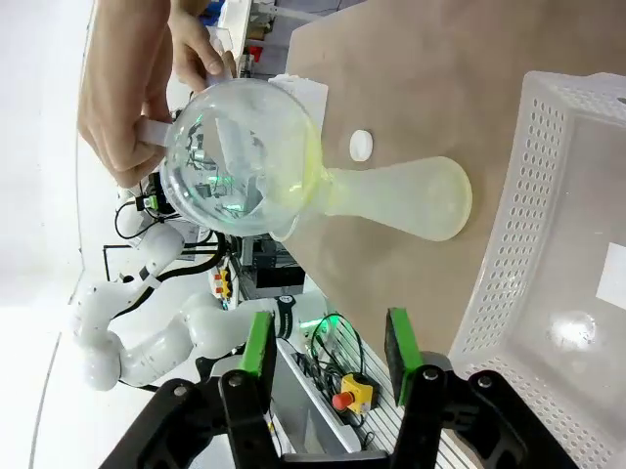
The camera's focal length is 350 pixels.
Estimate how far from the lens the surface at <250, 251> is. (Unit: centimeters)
203cm
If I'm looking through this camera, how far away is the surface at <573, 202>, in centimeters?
27cm
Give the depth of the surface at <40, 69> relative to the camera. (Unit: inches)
121in
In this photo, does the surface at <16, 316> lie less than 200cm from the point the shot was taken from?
no
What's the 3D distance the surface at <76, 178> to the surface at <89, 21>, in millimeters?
2094mm
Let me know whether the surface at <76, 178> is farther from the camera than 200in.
no
